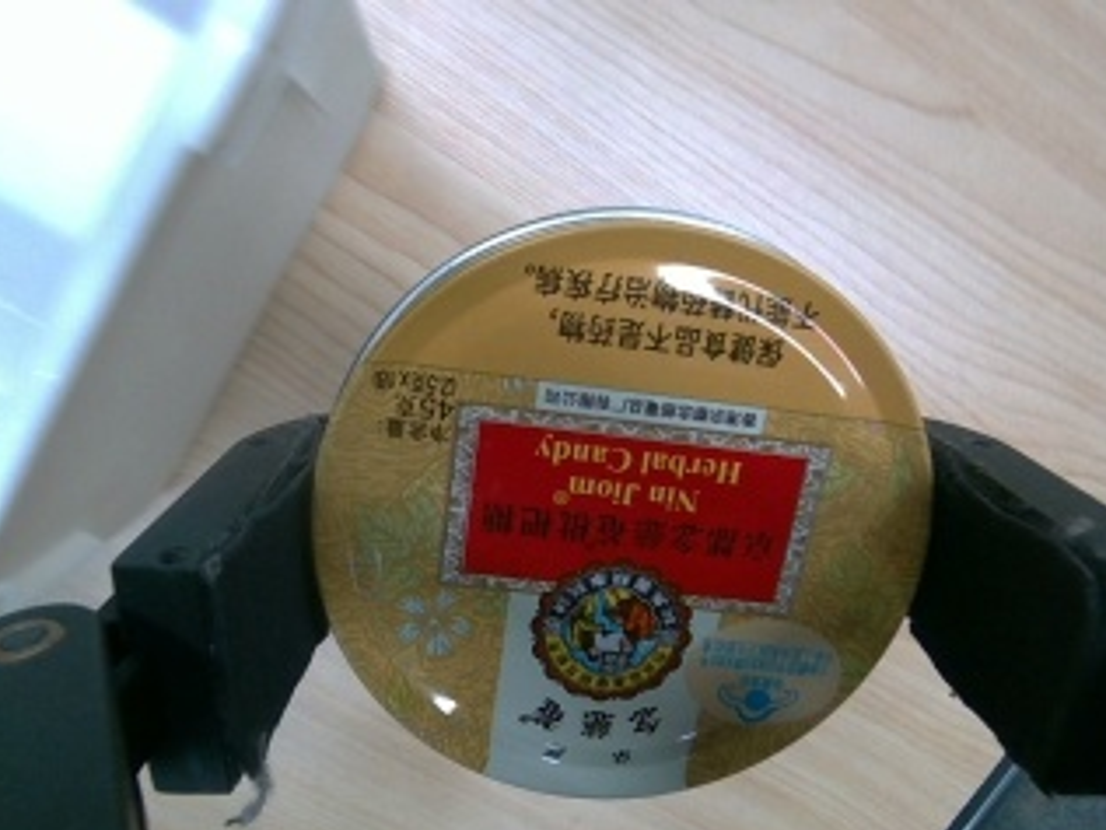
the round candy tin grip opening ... 6.8cm.
